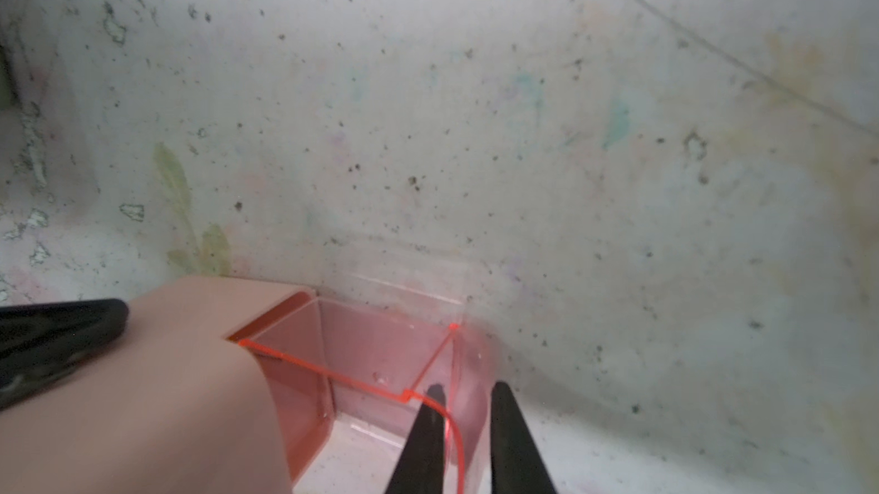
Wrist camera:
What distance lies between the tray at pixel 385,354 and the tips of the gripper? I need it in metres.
0.034 meters
